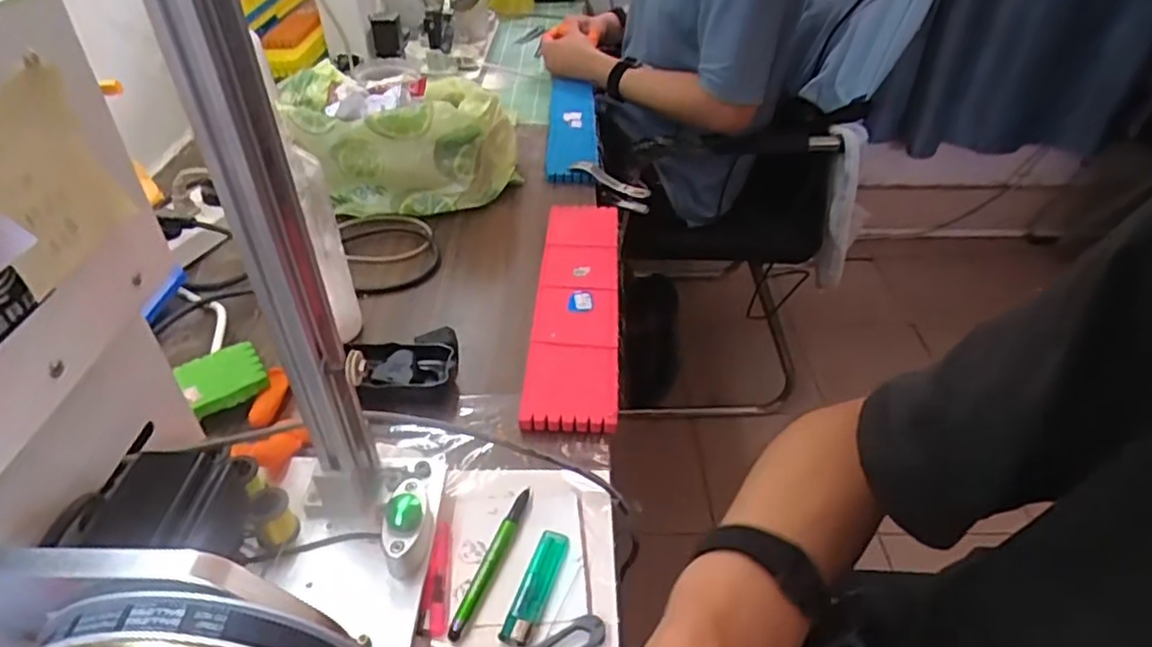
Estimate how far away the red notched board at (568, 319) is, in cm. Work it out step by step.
Edges: (576, 205), (568, 431)
Physical size parallel to the image plane: about 22.6 cm
Size in pixels = sqrt((576 - 568)^2 + (431 - 205)^2) = 226 px
Focal length: about 670 px
Distance from the camera = focal length * physical size / size in pixels = 670 * 22.6 / 226 = 67.0 cm
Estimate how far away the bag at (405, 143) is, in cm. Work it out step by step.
Edges: (288, 135), (516, 135)
Physical size parallel to the image plane: about 28.5 cm
Size in pixels = 516 - 288 = 228 px
Distance from the camera = focal length * physical size / size in pixels = 670 * 28.5 / 228 = 83.8 cm
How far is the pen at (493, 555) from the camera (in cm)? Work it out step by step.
Edges: (529, 488), (450, 641)
Physical size parallel to the image plane: about 11.7 cm
Size in pixels = sqrt((529 - 450)^2 + (641 - 488)^2) = 172 px
Distance from the camera = focal length * physical size / size in pixels = 670 * 11.7 / 172 = 45.6 cm
